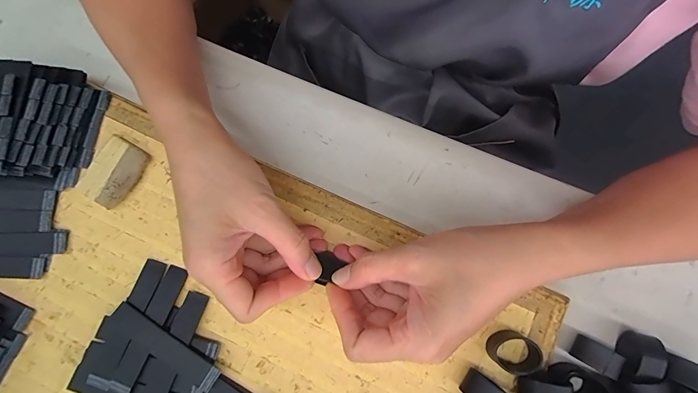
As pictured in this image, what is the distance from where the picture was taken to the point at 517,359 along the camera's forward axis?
0.244m

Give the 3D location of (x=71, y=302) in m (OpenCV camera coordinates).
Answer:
(-0.218, 0.083, 0.265)

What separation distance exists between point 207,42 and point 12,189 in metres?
0.202

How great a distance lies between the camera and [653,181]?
0.232 metres

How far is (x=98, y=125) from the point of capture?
28.6 centimetres

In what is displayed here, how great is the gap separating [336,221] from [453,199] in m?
0.100

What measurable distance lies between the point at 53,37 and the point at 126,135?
0.455 feet

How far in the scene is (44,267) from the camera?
0.882 ft

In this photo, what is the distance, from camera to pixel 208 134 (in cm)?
21.1

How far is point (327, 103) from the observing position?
295mm

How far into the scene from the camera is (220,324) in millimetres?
259

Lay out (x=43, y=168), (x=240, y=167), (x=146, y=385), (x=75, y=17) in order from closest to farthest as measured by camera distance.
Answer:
1. (x=240, y=167)
2. (x=146, y=385)
3. (x=43, y=168)
4. (x=75, y=17)

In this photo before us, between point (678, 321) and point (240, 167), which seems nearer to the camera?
point (240, 167)

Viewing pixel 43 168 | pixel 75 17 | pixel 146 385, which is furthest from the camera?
pixel 75 17

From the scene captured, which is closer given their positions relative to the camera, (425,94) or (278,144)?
(278,144)

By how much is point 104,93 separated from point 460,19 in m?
0.294

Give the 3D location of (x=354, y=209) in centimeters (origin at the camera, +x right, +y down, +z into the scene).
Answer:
(0.4, 1.1, 26.6)

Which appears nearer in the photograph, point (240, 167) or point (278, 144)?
point (240, 167)

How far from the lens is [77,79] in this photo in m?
0.284

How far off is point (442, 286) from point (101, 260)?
26.3 cm

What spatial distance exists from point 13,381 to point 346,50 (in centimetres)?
41.0

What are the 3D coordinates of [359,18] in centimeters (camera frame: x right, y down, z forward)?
(0.9, -14.7, 27.7)

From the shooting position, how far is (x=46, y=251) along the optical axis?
0.269m
